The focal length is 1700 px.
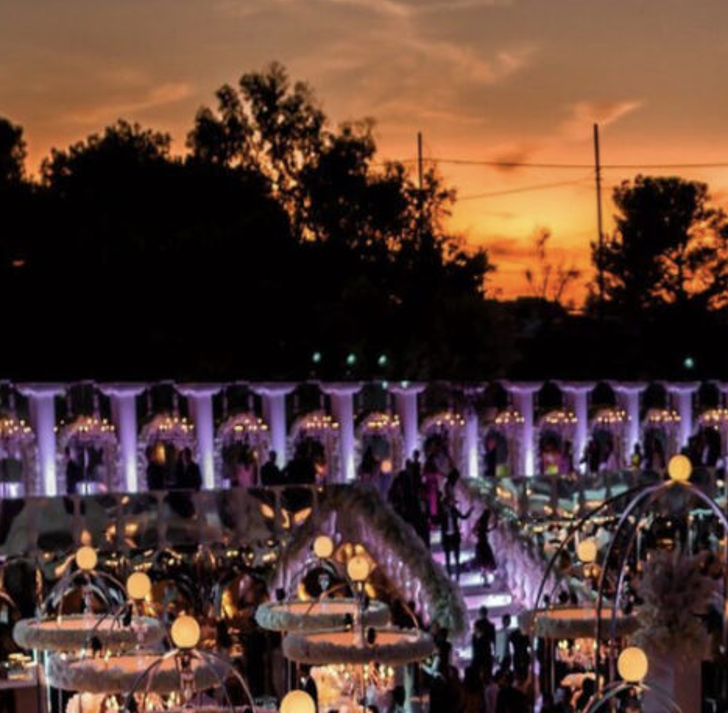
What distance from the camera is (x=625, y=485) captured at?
94.0ft

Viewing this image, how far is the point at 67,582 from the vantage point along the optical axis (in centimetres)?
1988

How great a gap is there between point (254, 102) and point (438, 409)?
20239 mm

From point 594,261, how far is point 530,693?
3933 cm

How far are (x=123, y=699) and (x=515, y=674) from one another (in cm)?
511

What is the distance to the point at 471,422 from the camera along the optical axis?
101 ft

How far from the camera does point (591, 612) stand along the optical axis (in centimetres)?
1775

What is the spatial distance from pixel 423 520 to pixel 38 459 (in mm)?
6028

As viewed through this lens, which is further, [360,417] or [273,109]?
[273,109]

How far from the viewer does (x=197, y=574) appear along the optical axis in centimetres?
2355

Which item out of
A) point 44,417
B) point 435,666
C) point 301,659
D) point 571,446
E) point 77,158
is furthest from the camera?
point 77,158

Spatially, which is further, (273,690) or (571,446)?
(571,446)

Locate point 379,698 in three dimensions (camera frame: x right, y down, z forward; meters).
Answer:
(0.16, 3.82, 18.80)

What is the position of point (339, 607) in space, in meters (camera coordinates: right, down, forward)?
(-0.27, 2.61, 17.62)

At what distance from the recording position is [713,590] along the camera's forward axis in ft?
48.1

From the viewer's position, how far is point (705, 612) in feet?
48.3

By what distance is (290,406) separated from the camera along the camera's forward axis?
103 ft

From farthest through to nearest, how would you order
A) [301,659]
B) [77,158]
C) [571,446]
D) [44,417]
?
[77,158]
[571,446]
[44,417]
[301,659]

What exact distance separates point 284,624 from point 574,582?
6354 millimetres

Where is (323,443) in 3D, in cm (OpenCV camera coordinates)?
(-69, 150, 2928)

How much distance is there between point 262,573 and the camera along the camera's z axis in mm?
23708

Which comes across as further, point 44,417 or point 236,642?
point 44,417

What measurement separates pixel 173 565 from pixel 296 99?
2707 cm
